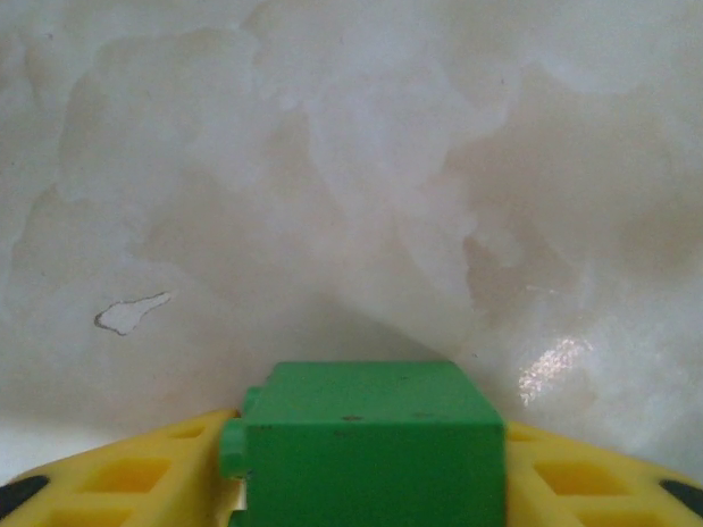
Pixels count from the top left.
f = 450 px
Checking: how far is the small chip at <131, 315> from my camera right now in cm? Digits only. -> 9.4
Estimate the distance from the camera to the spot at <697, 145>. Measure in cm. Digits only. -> 9.4
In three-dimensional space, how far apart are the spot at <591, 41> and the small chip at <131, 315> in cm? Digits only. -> 11.2
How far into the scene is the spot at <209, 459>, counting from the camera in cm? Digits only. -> 7.2
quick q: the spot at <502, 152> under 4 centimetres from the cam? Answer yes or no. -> No.
